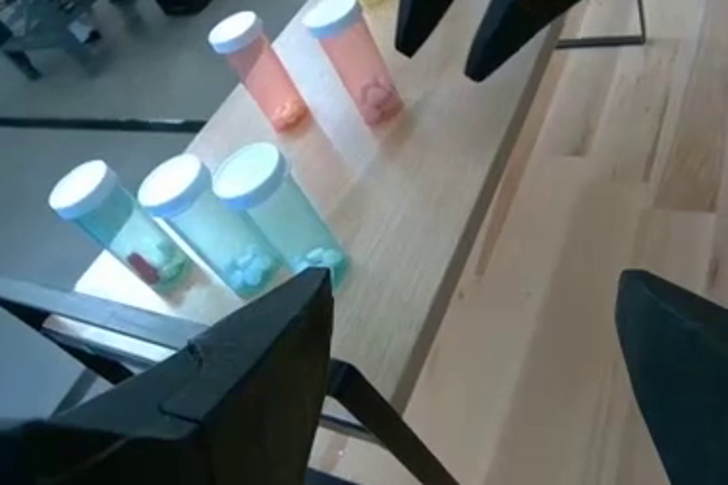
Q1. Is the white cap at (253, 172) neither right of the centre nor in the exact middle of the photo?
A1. yes

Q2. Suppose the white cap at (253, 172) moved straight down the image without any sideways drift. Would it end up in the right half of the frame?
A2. no

